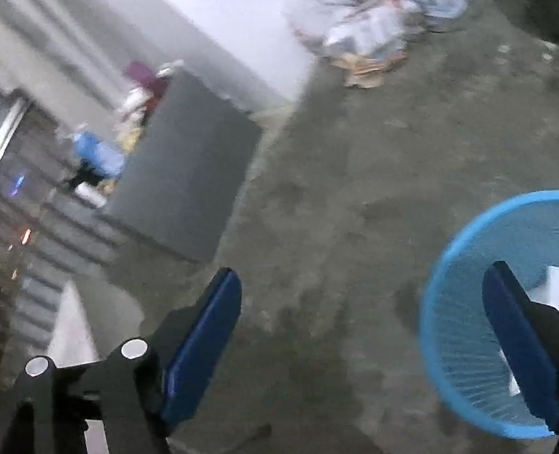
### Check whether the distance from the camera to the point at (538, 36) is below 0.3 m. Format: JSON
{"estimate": false}

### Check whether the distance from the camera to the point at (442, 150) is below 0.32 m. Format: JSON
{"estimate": false}

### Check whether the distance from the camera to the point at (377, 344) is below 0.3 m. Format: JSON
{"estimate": false}

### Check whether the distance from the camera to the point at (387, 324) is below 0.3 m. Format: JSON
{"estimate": false}

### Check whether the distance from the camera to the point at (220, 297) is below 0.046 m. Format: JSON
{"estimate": false}

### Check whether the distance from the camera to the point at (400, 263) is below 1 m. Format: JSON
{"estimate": true}

